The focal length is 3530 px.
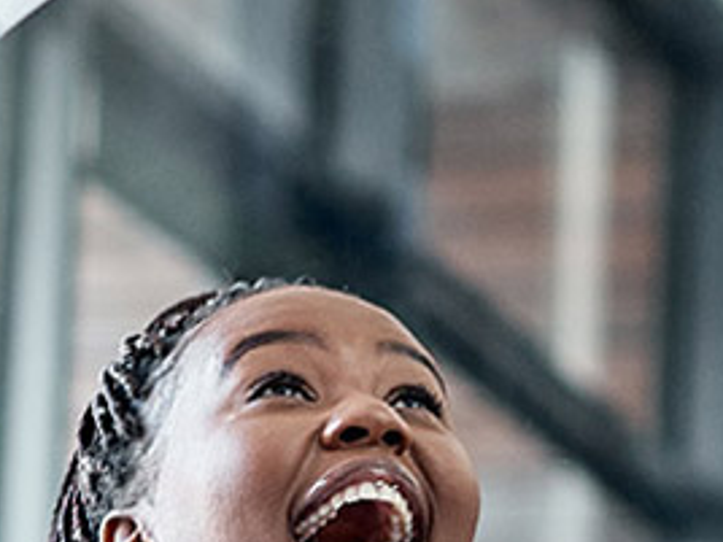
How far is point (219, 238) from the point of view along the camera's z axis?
3.87 metres

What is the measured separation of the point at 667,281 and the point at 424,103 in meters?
0.63

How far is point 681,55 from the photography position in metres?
4.71

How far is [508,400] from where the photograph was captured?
14.1 feet

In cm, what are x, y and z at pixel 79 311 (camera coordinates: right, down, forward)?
(-27, 4, 358)

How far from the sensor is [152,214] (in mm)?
3759

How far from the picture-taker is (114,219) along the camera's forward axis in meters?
3.70

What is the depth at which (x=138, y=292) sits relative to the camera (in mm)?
3694

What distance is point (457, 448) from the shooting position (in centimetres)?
147

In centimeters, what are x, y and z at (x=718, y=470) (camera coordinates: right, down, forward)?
(47, 26, 464)

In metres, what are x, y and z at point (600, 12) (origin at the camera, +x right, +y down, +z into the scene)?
(0.31, -0.34, 4.62)

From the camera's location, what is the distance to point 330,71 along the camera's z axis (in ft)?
13.4

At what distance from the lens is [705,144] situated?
15.5 ft
